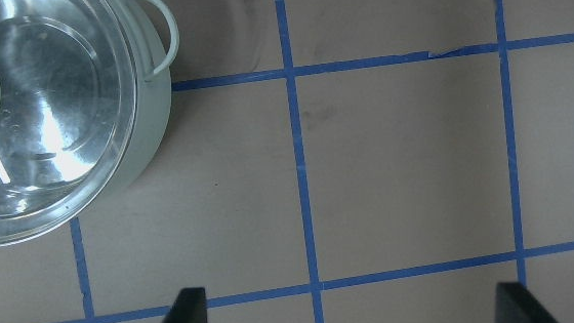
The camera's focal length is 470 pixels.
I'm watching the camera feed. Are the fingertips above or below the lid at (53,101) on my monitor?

below

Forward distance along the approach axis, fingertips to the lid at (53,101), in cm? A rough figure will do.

30 cm

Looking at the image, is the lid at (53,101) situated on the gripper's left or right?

left

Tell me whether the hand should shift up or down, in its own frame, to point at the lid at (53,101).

up

